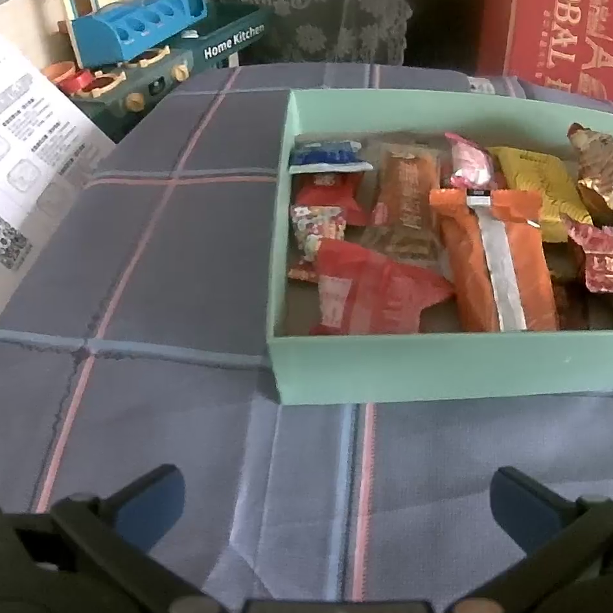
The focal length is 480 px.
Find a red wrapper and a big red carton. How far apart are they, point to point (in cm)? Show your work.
Red wrapper: at (367, 292), depth ≈ 25.1 cm
Big red carton: at (597, 17), depth ≈ 46.8 cm
Difference in the image plane ≈ 55.1 cm
Depth difference = 46.8 - 25.1 = 21.7 cm
Straight-line distance = sqrt(difference in the image plane^2 + depth difference^2) = sqrt(55.1^2 + 21.7^2) = 59.2 cm
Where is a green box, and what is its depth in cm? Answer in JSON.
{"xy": [443, 365], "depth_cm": 21.9}
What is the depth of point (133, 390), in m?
0.250
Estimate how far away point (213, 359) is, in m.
0.262
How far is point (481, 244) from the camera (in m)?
0.252
